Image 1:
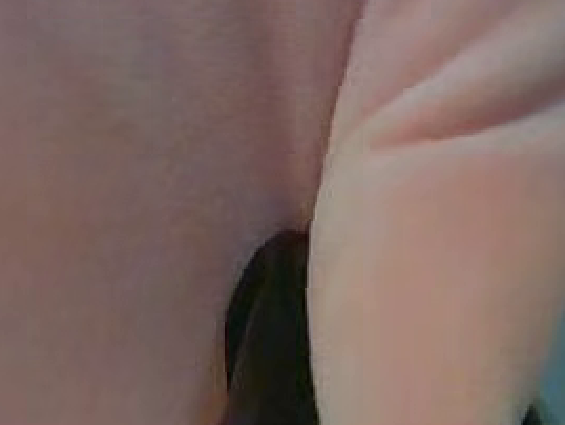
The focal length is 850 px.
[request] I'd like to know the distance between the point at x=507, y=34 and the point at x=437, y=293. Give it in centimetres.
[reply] The direct distance between the point at x=507, y=34 and the point at x=437, y=293 works out to 3.0 cm.
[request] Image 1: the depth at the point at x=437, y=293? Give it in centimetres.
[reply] In camera coordinates, the point at x=437, y=293 has a depth of 6.5 cm.
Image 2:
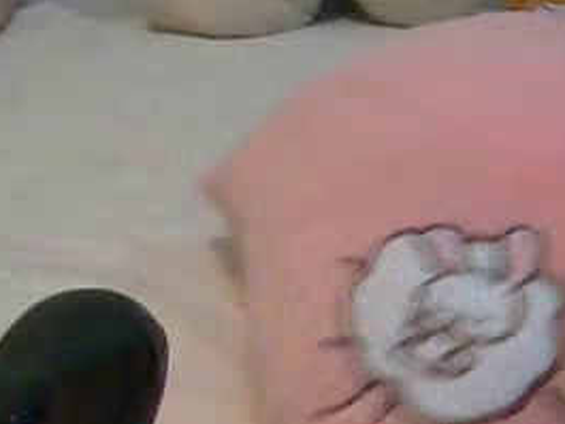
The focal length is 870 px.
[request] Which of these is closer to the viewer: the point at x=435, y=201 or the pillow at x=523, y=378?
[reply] Of the two, the point at x=435, y=201 and the pillow at x=523, y=378, the one nearest the camera is the pillow at x=523, y=378.
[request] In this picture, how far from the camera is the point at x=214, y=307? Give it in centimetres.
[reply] Looking through the camera, the point at x=214, y=307 is about 52.4 cm away.
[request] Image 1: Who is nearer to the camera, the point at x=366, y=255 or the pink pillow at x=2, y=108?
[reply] Of the point at x=366, y=255 and the pink pillow at x=2, y=108, the shallower in depth is the point at x=366, y=255.
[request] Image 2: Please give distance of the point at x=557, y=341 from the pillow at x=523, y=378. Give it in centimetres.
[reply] From the point at x=557, y=341 to the pillow at x=523, y=378 it is 1.6 cm.
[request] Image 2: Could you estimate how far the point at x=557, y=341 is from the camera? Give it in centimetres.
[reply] The range from the camera to the point at x=557, y=341 is 25.2 cm.
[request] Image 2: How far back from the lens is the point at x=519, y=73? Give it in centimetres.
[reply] From where the picture was taken, the point at x=519, y=73 is about 37.1 cm away.
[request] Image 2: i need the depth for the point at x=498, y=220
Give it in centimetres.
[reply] The camera sees the point at x=498, y=220 at a depth of 29.0 cm.
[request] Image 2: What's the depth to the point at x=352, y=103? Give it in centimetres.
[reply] The point at x=352, y=103 sits 40.4 cm from the camera.
